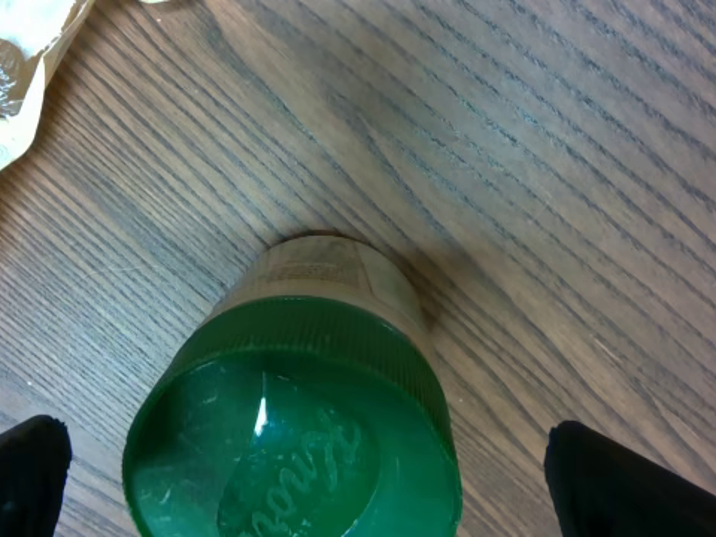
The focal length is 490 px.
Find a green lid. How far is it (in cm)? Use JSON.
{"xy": [288, 442], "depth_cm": 8.8}
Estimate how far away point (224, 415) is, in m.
0.087
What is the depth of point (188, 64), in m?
0.152
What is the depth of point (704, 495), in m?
0.066
